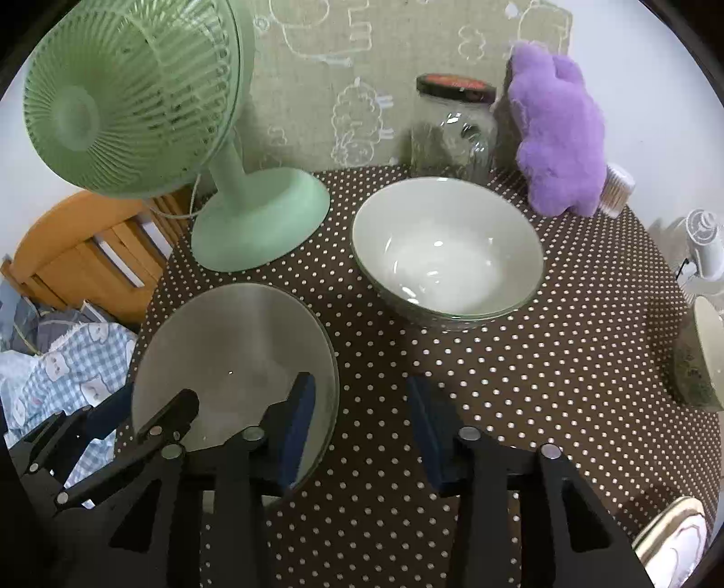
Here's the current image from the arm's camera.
z offset the surface at (510,144) from the surface at (467,185) (m):
0.108
spatial distance the surface at (263,386) to the surface at (410,112) (m):
0.335
the surface at (410,112) depth estimate (m):
0.277
distance camera to the surface at (481,303) (m):
0.181
